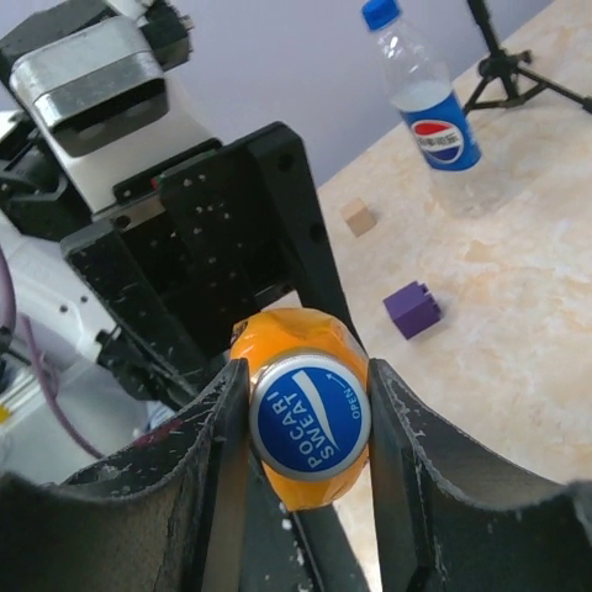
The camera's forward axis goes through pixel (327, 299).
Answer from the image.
Operator: Can you work out the 3D position of the bottle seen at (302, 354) relative to the camera? Please use x right, y up, z forward and give the numbers in cm.
Robot: [-0.6, -1.3, 13.1]
